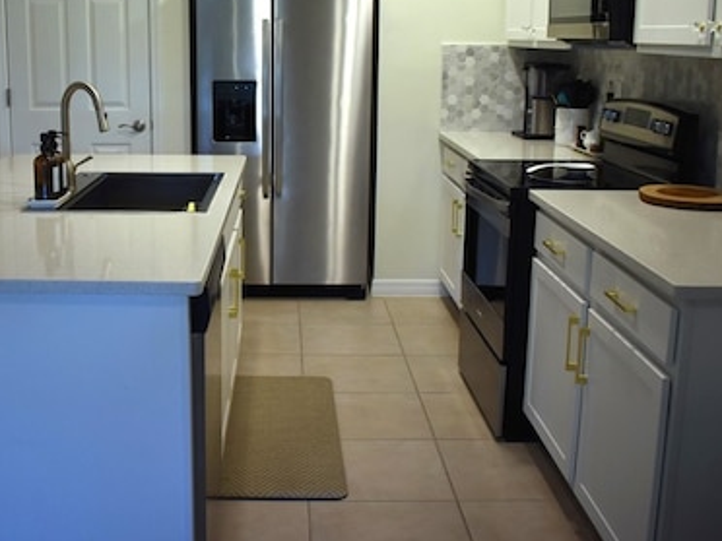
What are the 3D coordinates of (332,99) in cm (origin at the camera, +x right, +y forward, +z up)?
(-14, 462, 85)

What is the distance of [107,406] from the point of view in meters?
1.95

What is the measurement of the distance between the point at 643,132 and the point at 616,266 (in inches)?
51.6

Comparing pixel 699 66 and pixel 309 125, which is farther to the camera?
pixel 309 125

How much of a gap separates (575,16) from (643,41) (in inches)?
18.3

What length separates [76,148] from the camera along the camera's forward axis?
4762mm

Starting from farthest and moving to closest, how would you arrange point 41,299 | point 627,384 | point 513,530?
1. point 513,530
2. point 627,384
3. point 41,299

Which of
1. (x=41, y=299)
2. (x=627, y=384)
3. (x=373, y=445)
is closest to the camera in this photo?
(x=41, y=299)

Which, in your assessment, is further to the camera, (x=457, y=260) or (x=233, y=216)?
(x=457, y=260)

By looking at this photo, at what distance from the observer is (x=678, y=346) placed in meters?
2.01

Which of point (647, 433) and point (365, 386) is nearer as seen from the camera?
point (647, 433)

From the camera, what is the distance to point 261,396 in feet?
11.7

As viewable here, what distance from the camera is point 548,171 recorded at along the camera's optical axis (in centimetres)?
334

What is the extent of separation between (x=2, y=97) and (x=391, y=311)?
2297mm

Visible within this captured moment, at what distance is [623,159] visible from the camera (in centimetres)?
362

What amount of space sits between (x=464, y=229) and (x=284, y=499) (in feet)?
4.85

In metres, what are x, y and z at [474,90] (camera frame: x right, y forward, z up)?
(0.57, 4.72, 0.91)

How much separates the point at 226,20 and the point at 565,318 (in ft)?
8.31

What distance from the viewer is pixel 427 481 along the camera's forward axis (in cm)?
297

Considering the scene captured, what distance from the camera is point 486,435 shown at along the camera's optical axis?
131 inches

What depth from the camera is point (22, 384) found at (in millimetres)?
1929

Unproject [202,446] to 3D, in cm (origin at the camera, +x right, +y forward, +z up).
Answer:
(-36, 209, -40)

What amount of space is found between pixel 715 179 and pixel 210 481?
74.4 inches
